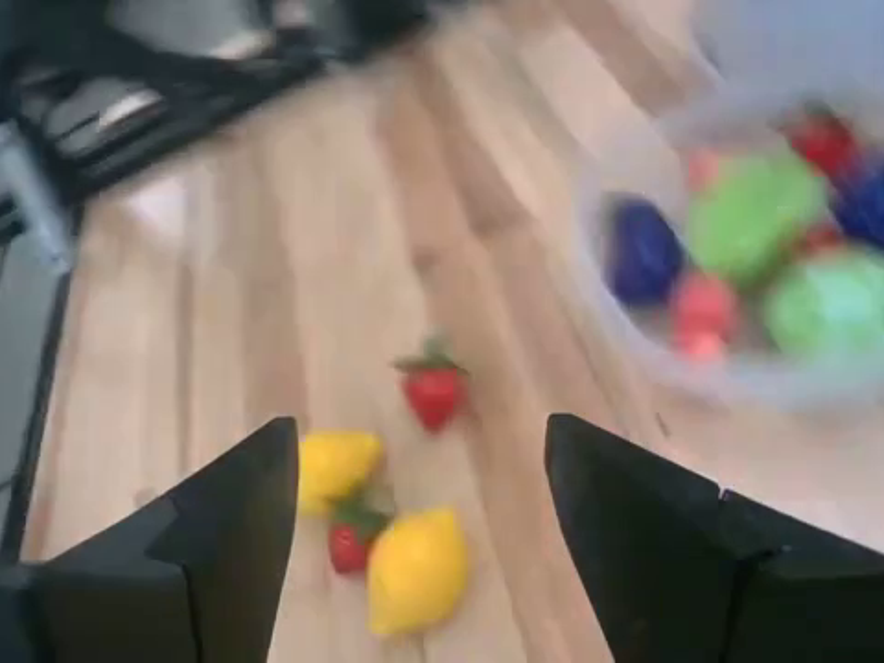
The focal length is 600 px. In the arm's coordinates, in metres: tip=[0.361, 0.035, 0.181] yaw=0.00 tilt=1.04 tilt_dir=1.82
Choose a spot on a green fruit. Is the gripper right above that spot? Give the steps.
Green fruit: pixel (763, 201)
Going straight down, the gripper lands at: (567, 630)
Gap right in the image ≈ 0.123 m
Gap up in the image ≈ 0.160 m
Image right, in the arm's axes = (cos(yaw), sin(yaw)) = (cos(0.00), sin(0.00)) = (1.000, 0.000)
Image up, in the arm's axes = (-sin(yaw), cos(yaw)) = (0.000, 1.000)
Move = gap right × image right + gap up × image up = 0.123 × (1.000, 0.000) + 0.160 × (0.000, 1.000) = (0.123, 0.160) m
Target = tip + move = (0.361, 0.035) + (0.123, 0.160) = (0.484, 0.195) m
Length of the move = √(0.123² + 0.160²) = 0.202 m
Lined up (within 0.02 m)? 0.202 ≥ 0.02, so no
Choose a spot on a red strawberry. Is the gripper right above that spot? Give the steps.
Red strawberry: pixel (435, 376)
Going straight down, the gripper lands at: (567, 630)
Gap right in the image ≈ -0.043 m
Gap up in the image ≈ 0.120 m
Image right, in the arm's axes = (cos(yaw), sin(yaw)) = (cos(0.00), sin(0.00)) = (1.000, 0.000)
Image up, in the arm's axes = (-sin(yaw), cos(yaw)) = (0.000, 1.000)
Move = gap right × image right + gap up × image up = -0.043 × (1.000, 0.000) + 0.120 × (0.000, 1.000) = (-0.043, 0.120) m
Target = tip + move = (0.361, 0.035) + (-0.043, 0.120) = (0.318, 0.155) m
Length of the move = √((-0.043)² + 0.120²) = 0.127 m
Lined up (within 0.02 m)? 0.127 ≥ 0.02, so no
